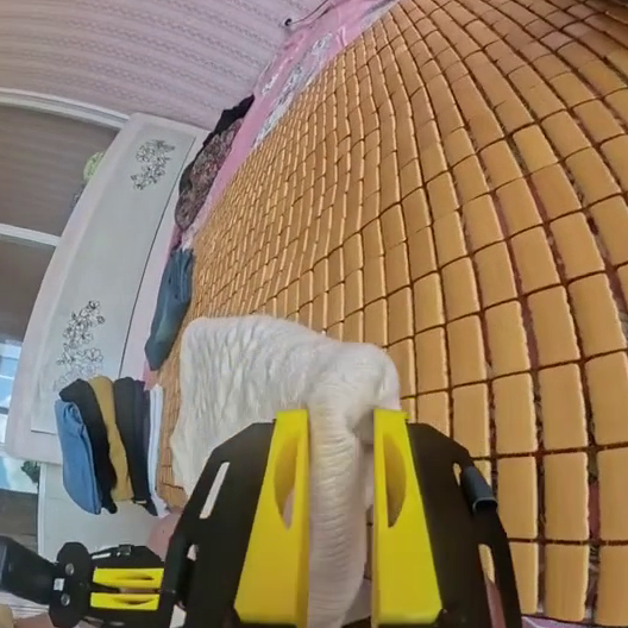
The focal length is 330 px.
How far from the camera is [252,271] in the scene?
18.88 inches

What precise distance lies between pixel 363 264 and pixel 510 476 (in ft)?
0.63

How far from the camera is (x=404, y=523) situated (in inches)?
2.47

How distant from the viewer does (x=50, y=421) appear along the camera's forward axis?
3.238ft

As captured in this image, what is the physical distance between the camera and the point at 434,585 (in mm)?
48

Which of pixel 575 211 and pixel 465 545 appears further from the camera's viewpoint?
pixel 575 211

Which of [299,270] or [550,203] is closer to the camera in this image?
[550,203]

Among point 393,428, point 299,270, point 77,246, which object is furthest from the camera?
point 77,246

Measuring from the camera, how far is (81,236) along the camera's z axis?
4.314 ft

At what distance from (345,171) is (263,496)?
1.134 ft

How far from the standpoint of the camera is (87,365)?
1129 millimetres

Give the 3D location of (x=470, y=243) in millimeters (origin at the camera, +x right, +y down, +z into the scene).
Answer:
(93, -47, 192)

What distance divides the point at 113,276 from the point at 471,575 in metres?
1.56

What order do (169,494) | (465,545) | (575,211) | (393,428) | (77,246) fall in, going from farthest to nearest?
(77,246) → (169,494) → (575,211) → (393,428) → (465,545)

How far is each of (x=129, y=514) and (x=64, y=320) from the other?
0.82 meters

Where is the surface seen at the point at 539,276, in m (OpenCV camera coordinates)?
(0.113, -0.026, 0.150)

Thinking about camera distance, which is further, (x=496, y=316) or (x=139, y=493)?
(x=139, y=493)

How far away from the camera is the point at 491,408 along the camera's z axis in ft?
0.48

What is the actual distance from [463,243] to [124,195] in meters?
1.71

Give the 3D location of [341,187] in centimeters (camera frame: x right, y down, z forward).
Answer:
(2.7, -13.4, 34.7)

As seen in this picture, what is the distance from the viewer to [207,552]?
5.8cm

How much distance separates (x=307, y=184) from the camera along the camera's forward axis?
0.43 m

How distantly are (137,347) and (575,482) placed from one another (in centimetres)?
141.7
